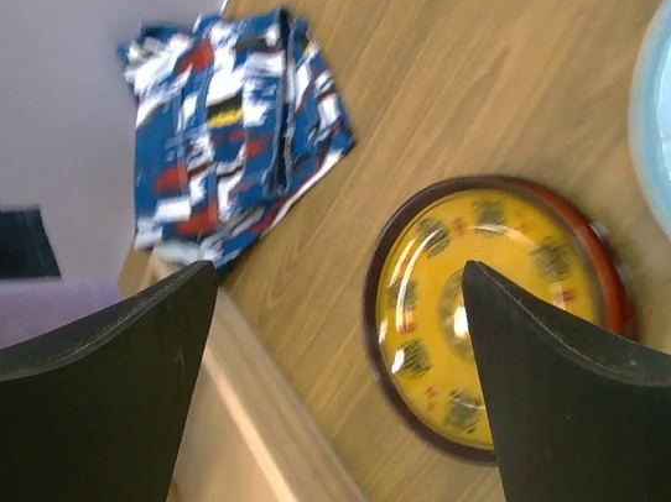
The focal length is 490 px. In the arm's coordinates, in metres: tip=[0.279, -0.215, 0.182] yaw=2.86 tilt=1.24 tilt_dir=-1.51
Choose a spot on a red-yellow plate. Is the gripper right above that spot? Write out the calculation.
Red-yellow plate: at (510, 224)
Where the gripper would land: (559, 293)
Gap right in the picture: about -0.012 m
Gap up in the picture: about 0.036 m
Picture right, in the arm's axes = (cos(yaw), sin(yaw)) = (cos(2.86), sin(2.86)) = (-0.961, 0.278)
Picture up, in the arm's axes = (-sin(yaw), cos(yaw)) = (-0.278, -0.961)
Move = gap right * picture right + gap up * picture up = -0.012 * (-0.961, 0.278) + 0.036 * (-0.278, -0.961) = (0.002, -0.038) m
New position = tip + move = (0.279, -0.215) + (0.002, -0.038) = (0.281, -0.253) m
Length of the move = sqrt(0.002^2 + (-0.038)^2) = 0.038 m
Lined up (within 0.02 m)? 0.038 >= 0.02, so no
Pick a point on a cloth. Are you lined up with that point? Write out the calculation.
Cloth: at (240, 120)
Where the gripper would land: (559, 293)
Gap right in the picture: about -0.261 m
Gap up in the picture: about 0.168 m
Picture right, in the arm's axes = (cos(yaw), sin(yaw)) = (cos(2.86), sin(2.86)) = (-0.961, 0.278)
Picture up, in the arm's axes = (-sin(yaw), cos(yaw)) = (-0.278, -0.961)
Move = gap right * picture right + gap up * picture up = -0.261 * (-0.961, 0.278) + 0.168 * (-0.278, -0.961) = (0.204, -0.234) m
New position = tip + move = (0.279, -0.215) + (0.204, -0.234) = (0.483, -0.449) m
Length of the move = sqrt(0.204^2 + (-0.234)^2) = 0.310 m
Lined up (within 0.02 m)? 0.310 >= 0.02, so no
